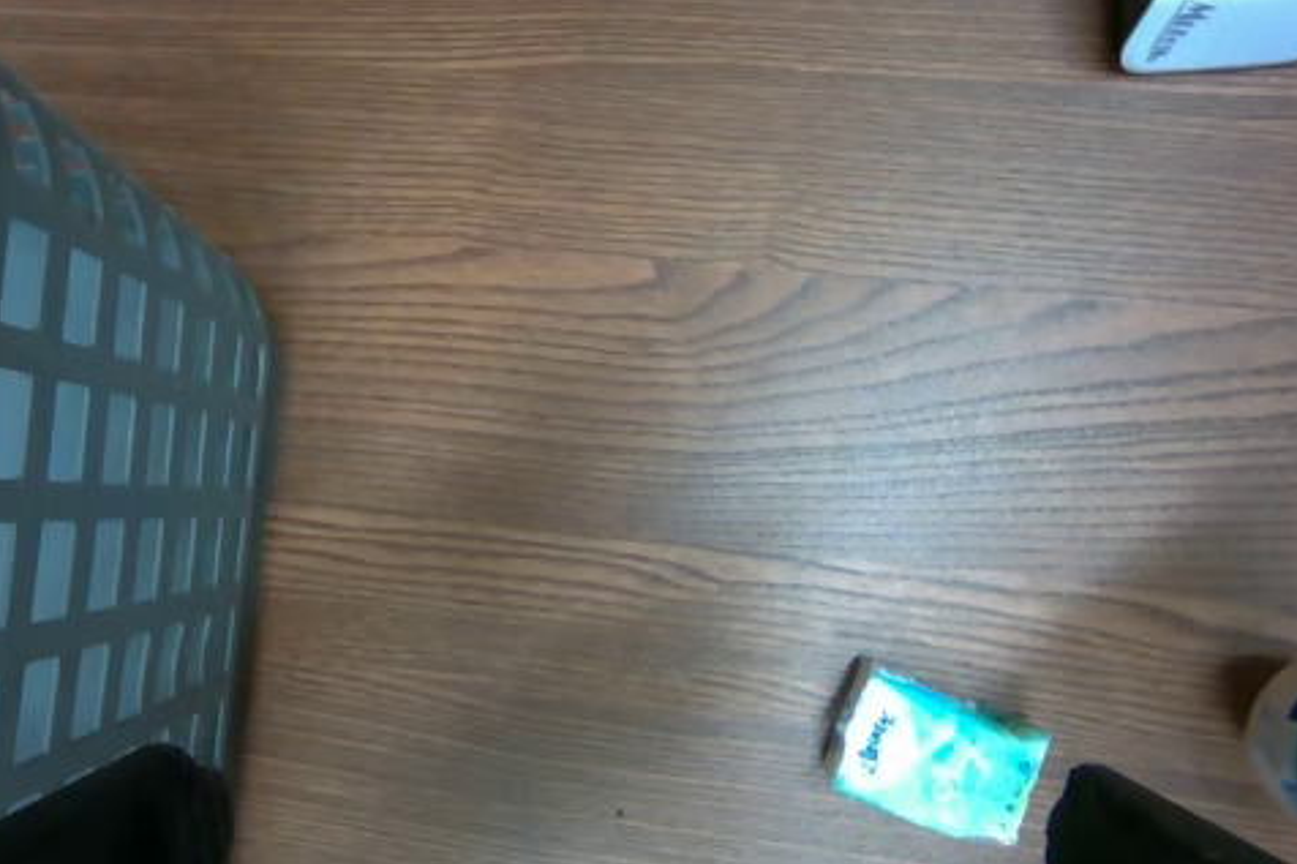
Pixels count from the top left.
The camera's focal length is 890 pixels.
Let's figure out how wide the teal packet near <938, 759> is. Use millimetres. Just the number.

49

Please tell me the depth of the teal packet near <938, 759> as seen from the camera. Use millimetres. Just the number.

343

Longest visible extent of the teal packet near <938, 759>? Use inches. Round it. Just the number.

3

